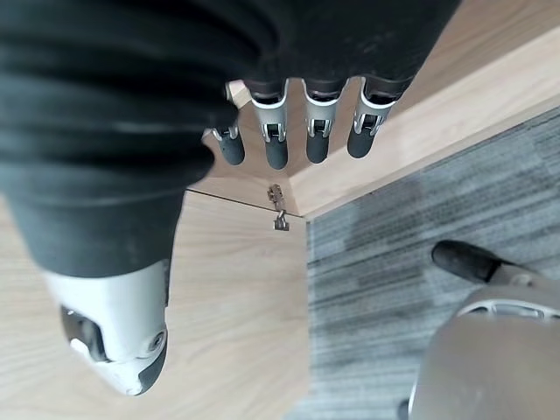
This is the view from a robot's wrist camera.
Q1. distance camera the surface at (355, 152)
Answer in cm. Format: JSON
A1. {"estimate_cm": 17.5}

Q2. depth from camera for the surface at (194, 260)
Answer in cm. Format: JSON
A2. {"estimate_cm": 38.0}

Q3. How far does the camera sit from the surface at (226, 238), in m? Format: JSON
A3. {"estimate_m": 0.434}

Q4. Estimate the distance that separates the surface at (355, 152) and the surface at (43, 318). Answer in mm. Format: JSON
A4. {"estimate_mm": 289}

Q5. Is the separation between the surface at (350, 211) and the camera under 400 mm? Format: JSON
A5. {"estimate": false}

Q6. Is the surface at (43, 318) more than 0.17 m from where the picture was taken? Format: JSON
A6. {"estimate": true}

